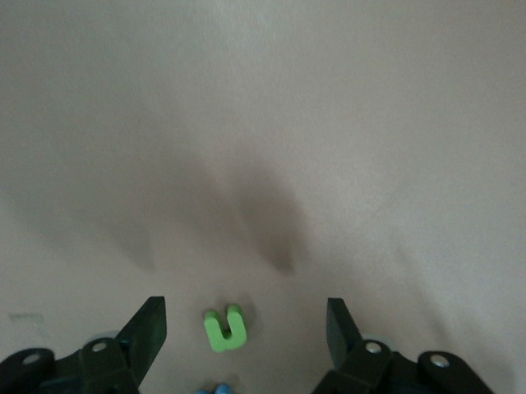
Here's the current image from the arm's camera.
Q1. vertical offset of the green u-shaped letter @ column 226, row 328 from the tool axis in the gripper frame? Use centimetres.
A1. Down 2.1 centimetres.

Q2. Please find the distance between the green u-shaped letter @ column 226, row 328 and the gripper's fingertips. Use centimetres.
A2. Approx. 4.2 centimetres.

